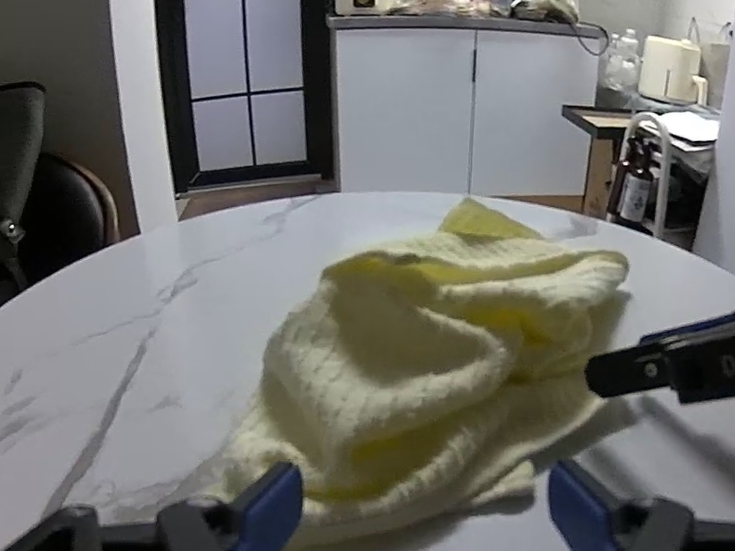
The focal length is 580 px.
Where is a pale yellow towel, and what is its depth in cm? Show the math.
Location: (431, 364)
Edges: (282, 324), (554, 442)
Size in pixels = √((554 - 282)² + (442 - 324)²) = 296 px
Actual size ≈ 12.2 cm
Depth = focal length · actual size / size in pixels = 580 · 12.2 / 296 = 23.9 cm
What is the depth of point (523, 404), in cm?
24.2
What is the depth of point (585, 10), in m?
2.26
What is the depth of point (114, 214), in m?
0.63
